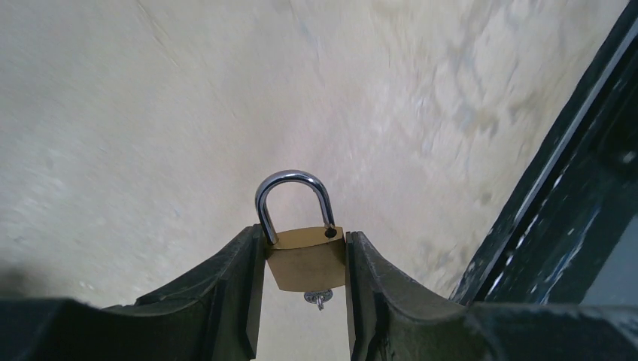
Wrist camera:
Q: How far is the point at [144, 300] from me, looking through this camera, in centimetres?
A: 6.9 centimetres
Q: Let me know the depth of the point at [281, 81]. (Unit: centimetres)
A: 22.5 centimetres
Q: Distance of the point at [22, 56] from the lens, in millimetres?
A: 181 millimetres
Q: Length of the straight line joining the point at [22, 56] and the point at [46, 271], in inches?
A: 5.0 inches
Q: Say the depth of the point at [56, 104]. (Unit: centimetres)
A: 18.9 centimetres
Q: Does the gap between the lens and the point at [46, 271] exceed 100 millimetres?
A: yes
